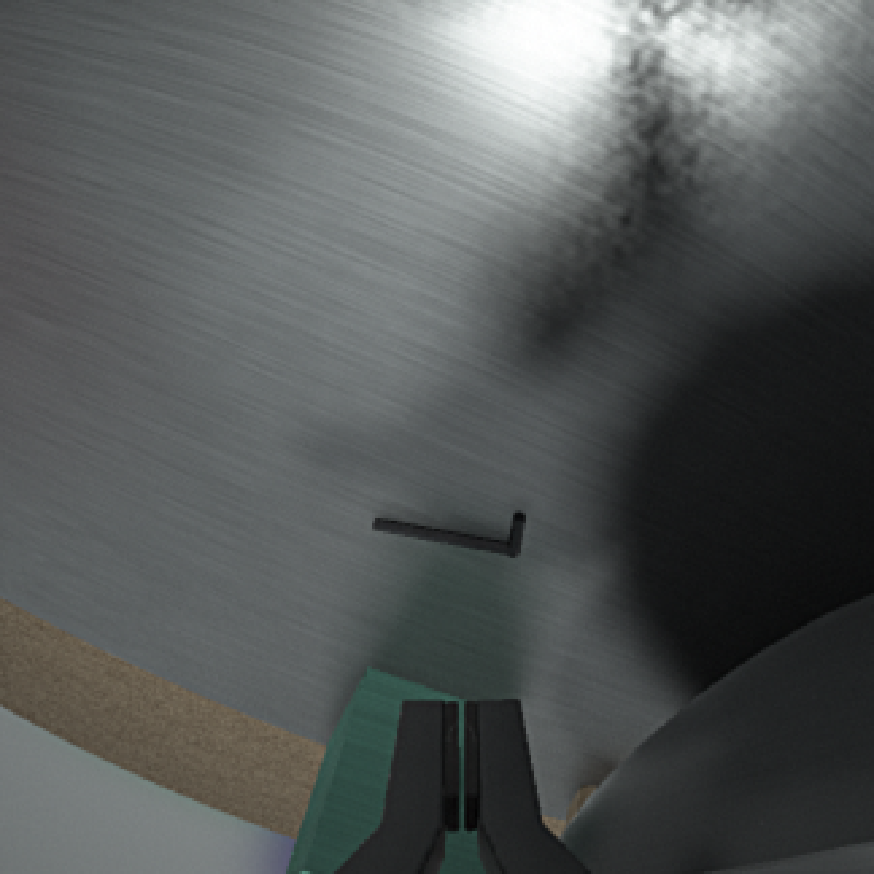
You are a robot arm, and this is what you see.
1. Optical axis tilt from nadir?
43 degrees
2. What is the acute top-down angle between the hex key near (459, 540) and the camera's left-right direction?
1 degree
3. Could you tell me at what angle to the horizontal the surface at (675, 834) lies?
83 degrees
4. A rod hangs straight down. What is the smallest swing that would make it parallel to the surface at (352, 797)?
0 degrees
